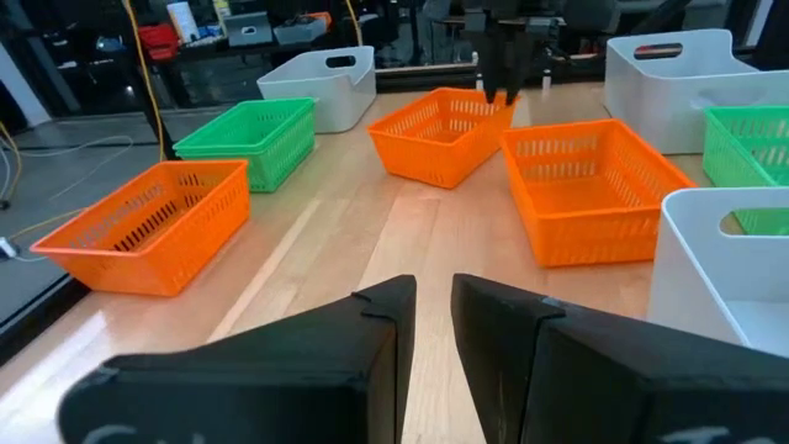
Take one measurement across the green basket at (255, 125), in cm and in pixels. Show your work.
True size: about 16.9 cm
Opposite edges: (175, 145), (313, 145)
Size in pixels = 313 - 175 = 138 px
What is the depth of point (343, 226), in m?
0.407
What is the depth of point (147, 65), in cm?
216.6
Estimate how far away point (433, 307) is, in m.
0.306
